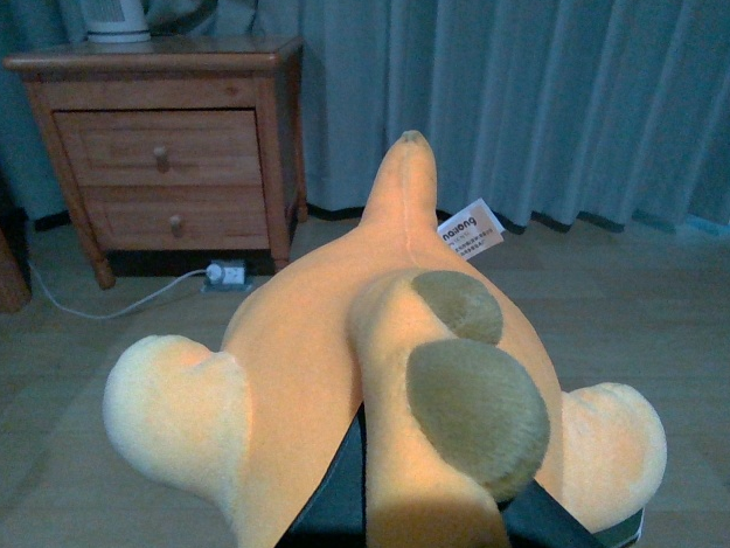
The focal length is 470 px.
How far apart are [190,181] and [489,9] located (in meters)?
0.804

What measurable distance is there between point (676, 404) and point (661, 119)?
31.32 inches

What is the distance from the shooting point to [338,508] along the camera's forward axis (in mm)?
65

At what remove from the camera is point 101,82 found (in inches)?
32.54

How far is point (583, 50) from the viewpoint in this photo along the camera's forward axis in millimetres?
1125

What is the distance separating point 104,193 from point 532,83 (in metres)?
1.032

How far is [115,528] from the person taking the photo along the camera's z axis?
0.603 metres

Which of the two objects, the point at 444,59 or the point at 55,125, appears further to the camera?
the point at 444,59

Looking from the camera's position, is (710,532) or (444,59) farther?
(444,59)

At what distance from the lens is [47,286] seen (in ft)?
3.563

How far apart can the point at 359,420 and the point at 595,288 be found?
1049 millimetres

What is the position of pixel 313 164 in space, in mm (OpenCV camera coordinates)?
(-143, -306, 1300)

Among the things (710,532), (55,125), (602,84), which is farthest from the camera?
(602,84)

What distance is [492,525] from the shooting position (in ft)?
0.199

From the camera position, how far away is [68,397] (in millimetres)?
803

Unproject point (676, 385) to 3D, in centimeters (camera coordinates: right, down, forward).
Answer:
(55.1, 19.6, 80.8)

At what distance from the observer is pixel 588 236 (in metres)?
1.221

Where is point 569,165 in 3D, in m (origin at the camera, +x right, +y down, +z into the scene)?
(0.566, -0.301, 1.280)

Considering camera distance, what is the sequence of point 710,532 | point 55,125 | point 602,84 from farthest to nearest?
point 602,84 → point 55,125 → point 710,532

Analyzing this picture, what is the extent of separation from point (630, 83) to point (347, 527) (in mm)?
1384

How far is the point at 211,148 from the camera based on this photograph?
880mm

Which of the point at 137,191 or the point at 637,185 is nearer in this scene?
the point at 137,191

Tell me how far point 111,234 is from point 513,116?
1.012 m
